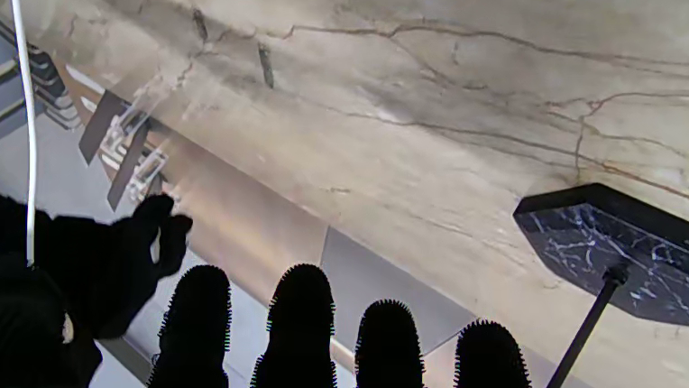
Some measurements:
Pixel (317, 84) vs pixel (677, 58): how much deeper into the scene is the first?
14.7 centimetres.
Please compute the straight-line distance between pixel (579, 53) and pixel (611, 279).
12.0 centimetres.
quick q: pixel (611, 279) farther from cam than pixel (656, 163)? True or false?
True.
